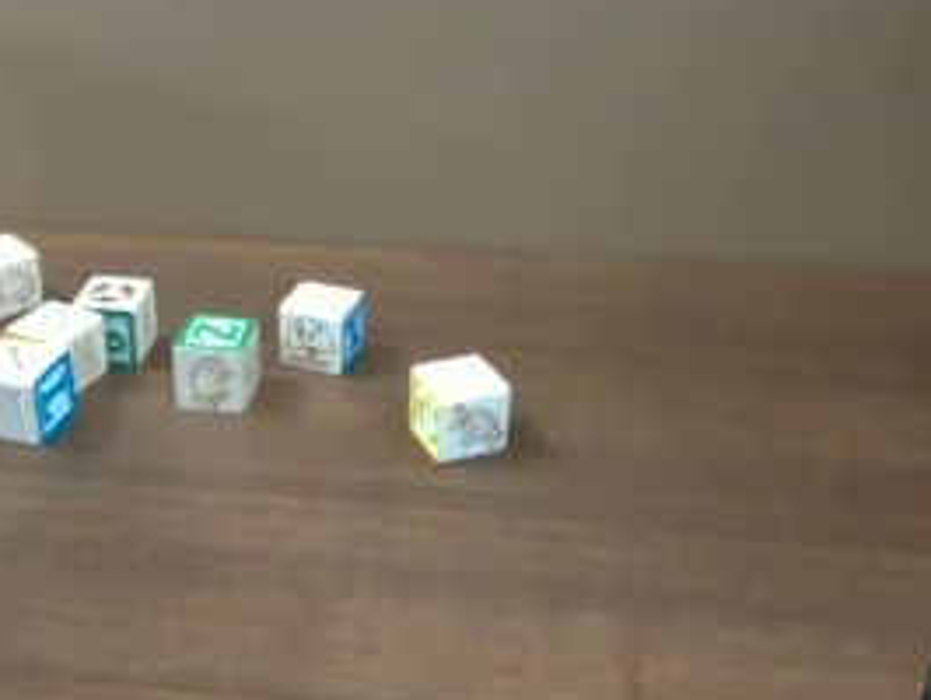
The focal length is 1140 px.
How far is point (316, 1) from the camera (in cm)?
58.5
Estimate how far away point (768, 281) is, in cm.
61.0
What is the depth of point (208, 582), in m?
0.382
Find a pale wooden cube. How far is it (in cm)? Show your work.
Position in the image: (215, 351)
Endpoints: (217, 316), (217, 411)
Span in pixels = 411 - 316 = 95 px
Physical span: about 4.0 cm
Depth = focal length * physical span / span in pixels = 1140 * 4.0 / 95 = 48.0 cm
